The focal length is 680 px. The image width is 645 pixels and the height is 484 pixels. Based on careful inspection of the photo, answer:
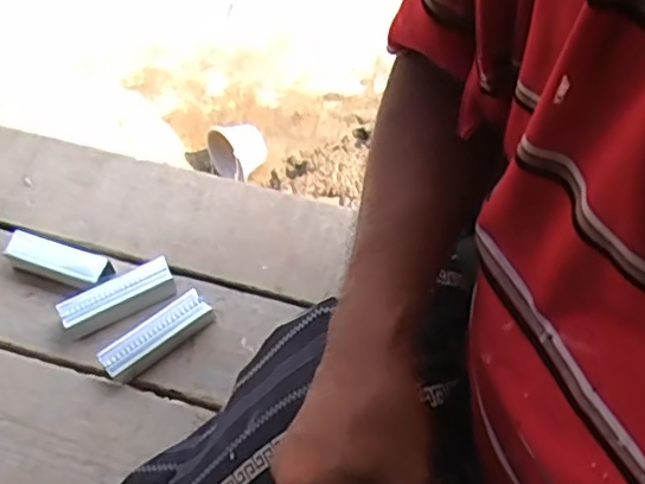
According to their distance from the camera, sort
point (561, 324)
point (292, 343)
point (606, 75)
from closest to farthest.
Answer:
1. point (606, 75)
2. point (561, 324)
3. point (292, 343)

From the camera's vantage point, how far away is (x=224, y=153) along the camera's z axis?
255.4 cm

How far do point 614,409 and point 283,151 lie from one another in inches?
98.34

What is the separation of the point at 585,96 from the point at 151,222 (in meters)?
0.499

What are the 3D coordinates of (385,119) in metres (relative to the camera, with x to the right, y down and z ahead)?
(0.041, -0.080, 0.442)

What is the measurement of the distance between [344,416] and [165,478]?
254 mm

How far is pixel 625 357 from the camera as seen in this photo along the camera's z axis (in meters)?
0.317

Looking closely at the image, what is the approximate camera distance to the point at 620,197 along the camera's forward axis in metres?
0.275

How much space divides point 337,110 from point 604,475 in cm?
254.1

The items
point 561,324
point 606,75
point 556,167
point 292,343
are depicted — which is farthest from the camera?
point 292,343

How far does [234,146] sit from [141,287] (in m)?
1.998

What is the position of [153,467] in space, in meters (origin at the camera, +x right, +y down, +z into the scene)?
(-0.138, 0.185, 0.557)

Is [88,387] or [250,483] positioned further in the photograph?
[88,387]

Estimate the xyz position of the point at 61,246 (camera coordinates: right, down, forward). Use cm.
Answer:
(-25.5, 0.4, 66.3)

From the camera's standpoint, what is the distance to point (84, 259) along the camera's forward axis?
2.155 ft

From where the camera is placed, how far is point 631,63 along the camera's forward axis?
0.259m

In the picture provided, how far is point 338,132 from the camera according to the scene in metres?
2.716

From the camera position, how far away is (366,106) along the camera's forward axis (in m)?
2.728

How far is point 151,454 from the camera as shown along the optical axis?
23.42 inches

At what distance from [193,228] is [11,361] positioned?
0.212m

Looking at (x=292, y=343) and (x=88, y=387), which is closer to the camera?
(x=292, y=343)

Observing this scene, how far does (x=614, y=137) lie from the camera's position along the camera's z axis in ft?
0.881

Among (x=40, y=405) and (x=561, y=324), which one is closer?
(x=561, y=324)
